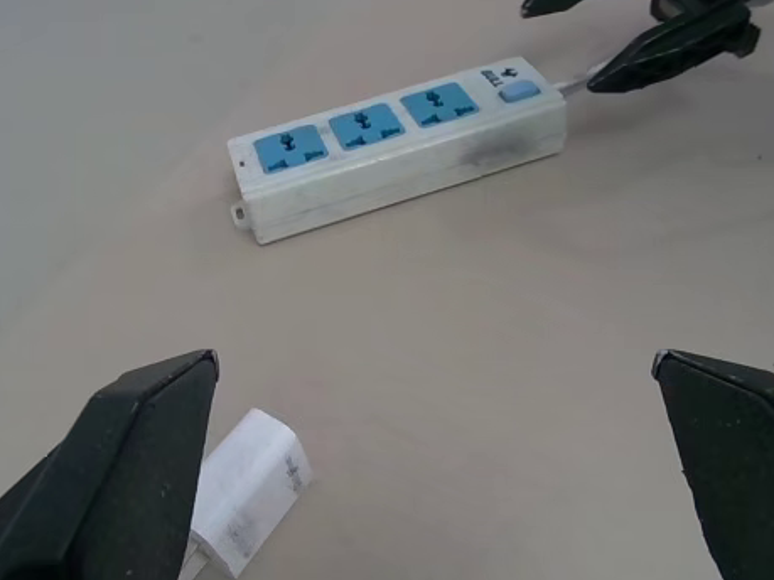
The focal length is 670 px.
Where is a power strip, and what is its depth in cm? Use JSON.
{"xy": [324, 169], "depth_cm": 32.6}
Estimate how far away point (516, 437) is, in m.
0.248
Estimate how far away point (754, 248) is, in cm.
29.3
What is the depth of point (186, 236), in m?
0.349
